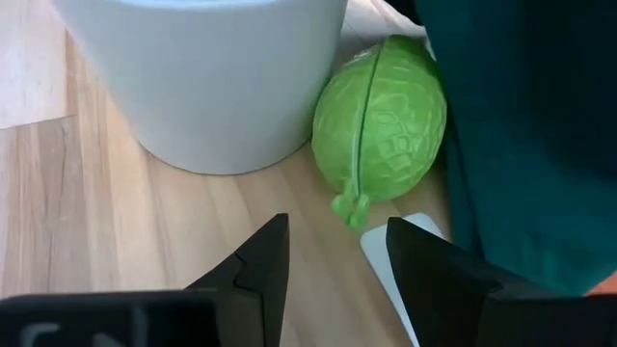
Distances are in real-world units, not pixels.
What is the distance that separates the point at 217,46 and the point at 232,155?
0.049 m

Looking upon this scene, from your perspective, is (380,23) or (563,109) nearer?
(563,109)

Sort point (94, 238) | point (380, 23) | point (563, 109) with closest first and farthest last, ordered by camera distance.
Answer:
point (563, 109) → point (94, 238) → point (380, 23)

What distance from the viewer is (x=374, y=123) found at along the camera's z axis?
105mm

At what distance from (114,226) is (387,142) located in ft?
0.354

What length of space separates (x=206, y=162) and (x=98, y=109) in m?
0.070

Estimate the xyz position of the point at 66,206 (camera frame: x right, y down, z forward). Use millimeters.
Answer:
(-95, 12, 123)

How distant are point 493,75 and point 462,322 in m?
0.079

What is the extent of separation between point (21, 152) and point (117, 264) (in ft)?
0.234

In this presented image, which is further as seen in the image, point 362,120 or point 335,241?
point 335,241

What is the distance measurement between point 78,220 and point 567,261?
0.612 feet

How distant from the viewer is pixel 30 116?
144mm

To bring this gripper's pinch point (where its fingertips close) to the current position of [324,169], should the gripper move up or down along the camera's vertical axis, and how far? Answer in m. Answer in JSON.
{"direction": "up", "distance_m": 0.021}

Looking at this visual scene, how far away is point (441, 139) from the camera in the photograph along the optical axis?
118 mm

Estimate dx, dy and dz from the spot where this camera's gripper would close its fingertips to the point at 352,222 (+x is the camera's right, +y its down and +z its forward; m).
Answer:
(0.006, -0.002, 0.001)

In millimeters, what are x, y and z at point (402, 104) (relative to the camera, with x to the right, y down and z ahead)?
(33, -24, 106)

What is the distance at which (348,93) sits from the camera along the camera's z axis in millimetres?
110

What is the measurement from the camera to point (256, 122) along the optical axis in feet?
0.364

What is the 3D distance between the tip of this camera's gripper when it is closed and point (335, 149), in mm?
28

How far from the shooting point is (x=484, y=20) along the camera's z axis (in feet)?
0.304

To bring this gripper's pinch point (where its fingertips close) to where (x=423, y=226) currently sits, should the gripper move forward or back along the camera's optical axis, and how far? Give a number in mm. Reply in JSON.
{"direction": "forward", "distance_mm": 23}

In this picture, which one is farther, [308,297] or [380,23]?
[380,23]

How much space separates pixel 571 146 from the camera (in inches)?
4.05

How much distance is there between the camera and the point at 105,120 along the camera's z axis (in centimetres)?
14.7

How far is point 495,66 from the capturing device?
10.0cm

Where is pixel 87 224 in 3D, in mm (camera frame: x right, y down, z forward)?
(-85, 19, 120)

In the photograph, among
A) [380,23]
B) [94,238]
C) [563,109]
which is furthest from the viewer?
[380,23]
